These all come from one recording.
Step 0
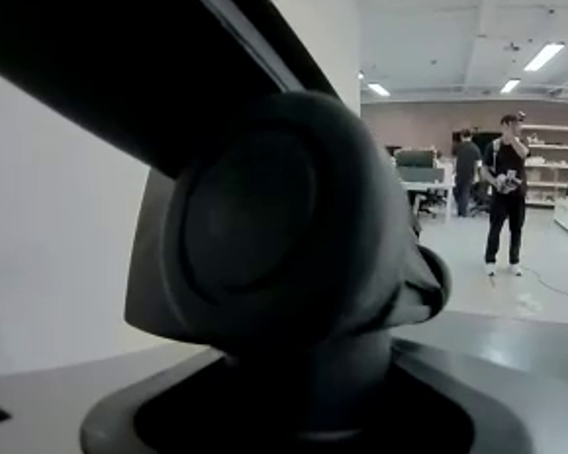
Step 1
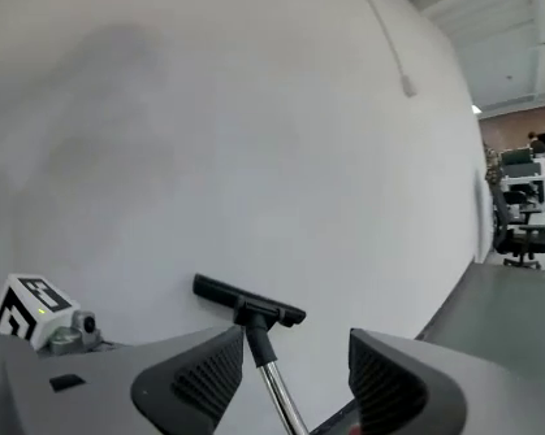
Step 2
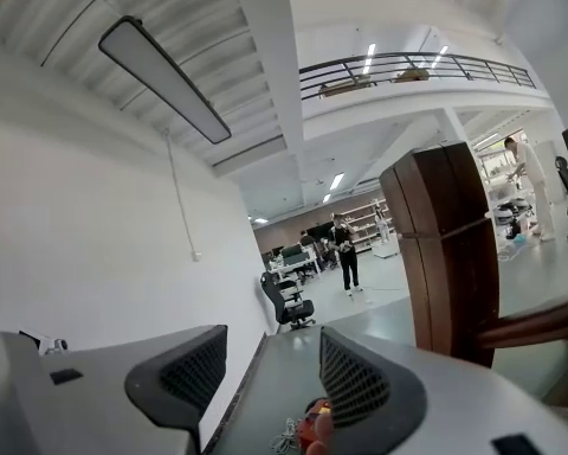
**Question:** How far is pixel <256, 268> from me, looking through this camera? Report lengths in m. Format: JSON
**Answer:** {"estimate_m": 2.94}

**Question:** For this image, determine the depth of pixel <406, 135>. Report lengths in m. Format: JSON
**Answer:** {"estimate_m": 3.26}

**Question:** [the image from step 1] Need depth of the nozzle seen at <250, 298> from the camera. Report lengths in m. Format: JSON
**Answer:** {"estimate_m": 0.36}

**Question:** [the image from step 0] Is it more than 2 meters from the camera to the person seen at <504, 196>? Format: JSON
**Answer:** {"estimate": true}

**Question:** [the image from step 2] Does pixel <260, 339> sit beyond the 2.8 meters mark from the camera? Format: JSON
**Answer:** {"estimate": false}

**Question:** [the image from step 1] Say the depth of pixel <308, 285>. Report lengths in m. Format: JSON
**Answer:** {"estimate_m": 0.52}

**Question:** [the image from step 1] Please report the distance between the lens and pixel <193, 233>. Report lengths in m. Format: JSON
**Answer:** {"estimate_m": 0.41}

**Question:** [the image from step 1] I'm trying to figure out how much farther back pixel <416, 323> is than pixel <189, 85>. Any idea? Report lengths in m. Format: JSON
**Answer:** {"estimate_m": 0.34}

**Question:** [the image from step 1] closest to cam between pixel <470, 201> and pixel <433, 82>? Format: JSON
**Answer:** {"estimate": "pixel <433, 82>"}

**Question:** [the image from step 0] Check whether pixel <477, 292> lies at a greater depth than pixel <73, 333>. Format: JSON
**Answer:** {"estimate": true}

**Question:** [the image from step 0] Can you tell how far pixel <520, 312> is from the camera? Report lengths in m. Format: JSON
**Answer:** {"estimate_m": 1.98}

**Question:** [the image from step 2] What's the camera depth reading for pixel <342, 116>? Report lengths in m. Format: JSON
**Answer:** {"estimate_m": 2.17}

